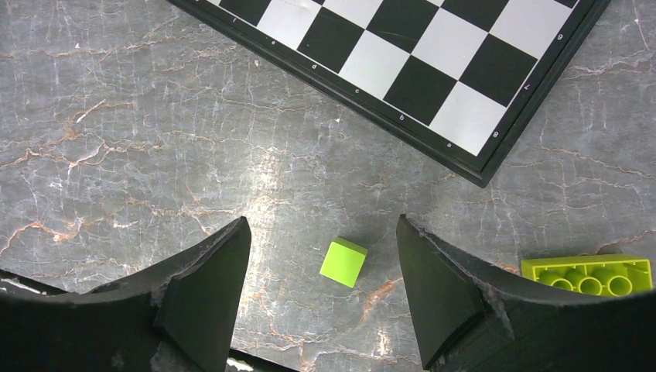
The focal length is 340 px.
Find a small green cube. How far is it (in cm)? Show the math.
Location: (345, 257)
Edges: (335, 280), (351, 243)
Size in pixels = sqrt((351 - 335)**2 + (280 - 243)**2) = 40 px
Physical size ~ 2.7 cm
Distance = focal length * physical size / size in pixels = 340 * 2.7 / 40 = 23.0 cm
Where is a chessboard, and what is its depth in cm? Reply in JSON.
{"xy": [445, 67], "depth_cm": 21.8}
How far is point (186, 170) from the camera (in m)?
0.272
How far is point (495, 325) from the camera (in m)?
0.064
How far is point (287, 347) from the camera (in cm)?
25.7
